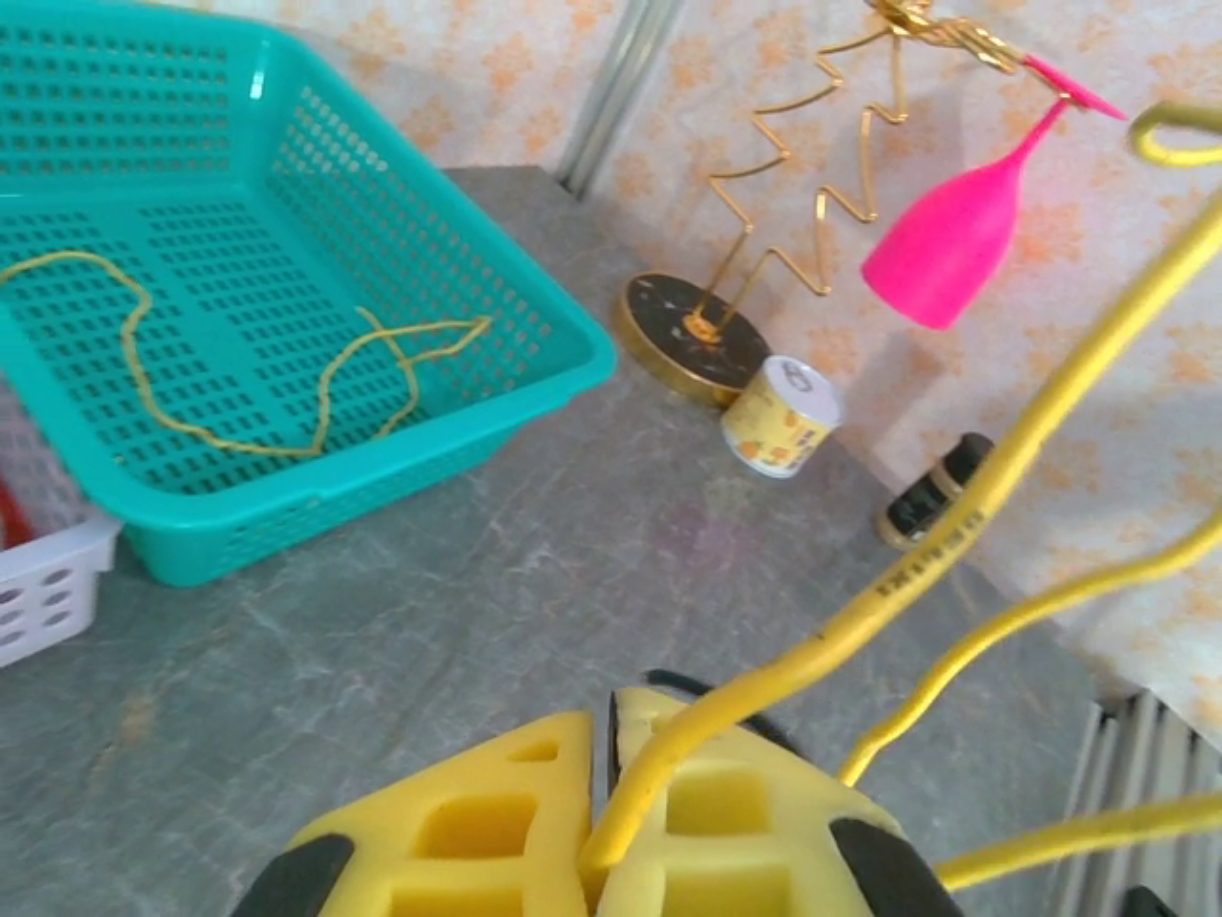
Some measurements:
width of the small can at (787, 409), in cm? 6.7 cm
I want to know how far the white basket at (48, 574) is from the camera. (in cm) 25.1 cm
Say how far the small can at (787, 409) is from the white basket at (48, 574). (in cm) 44.6 cm
